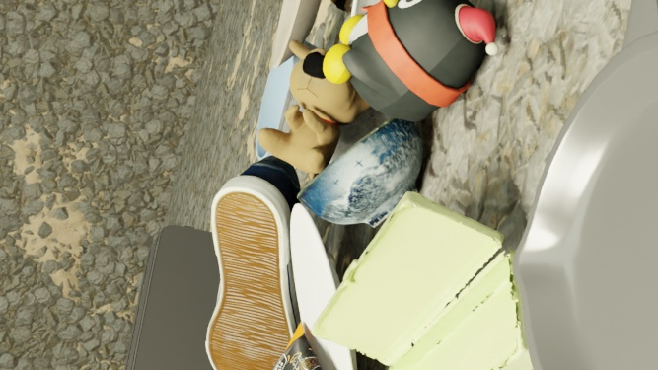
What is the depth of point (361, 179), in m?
0.71
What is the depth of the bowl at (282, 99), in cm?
106.0
